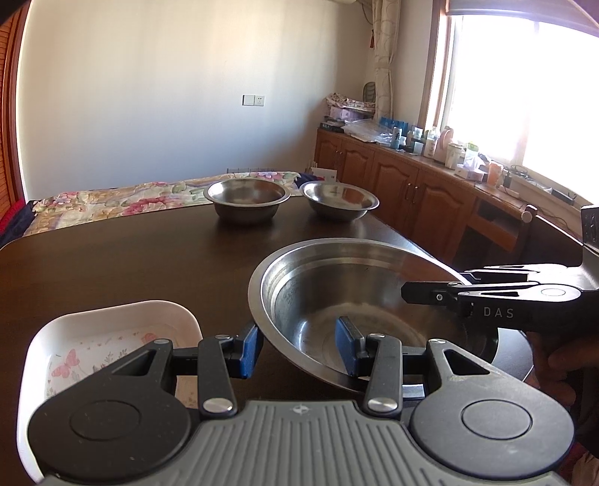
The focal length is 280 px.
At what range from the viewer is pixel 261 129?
2.03 metres

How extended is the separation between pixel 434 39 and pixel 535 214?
5.628ft

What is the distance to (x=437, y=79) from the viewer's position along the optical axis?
149.8 centimetres

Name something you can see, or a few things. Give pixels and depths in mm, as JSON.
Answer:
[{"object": "large round stainless-steel bowl", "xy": [337, 284], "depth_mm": 220}, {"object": "dark brown wooden table", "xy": [131, 262], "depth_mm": 292}, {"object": "floral bedspread", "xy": [112, 202], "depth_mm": 1050}]

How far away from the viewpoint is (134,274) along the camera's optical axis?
27.5 cm

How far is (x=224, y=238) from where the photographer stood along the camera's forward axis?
365mm

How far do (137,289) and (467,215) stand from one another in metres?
1.34

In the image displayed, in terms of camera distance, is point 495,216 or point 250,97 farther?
point 250,97

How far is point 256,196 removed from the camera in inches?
17.65

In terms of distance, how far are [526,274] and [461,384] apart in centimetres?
17.1

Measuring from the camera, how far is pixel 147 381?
64mm

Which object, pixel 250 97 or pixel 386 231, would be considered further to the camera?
pixel 250 97

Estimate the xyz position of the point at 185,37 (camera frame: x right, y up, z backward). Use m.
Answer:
(-0.826, 1.589, -1.372)

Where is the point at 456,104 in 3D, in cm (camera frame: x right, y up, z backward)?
(108.4, 110.0, -151.4)

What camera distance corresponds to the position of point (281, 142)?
215.9 centimetres

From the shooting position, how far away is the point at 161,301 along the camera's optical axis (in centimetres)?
20.2

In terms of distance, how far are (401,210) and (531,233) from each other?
1068mm

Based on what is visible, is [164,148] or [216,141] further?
[216,141]
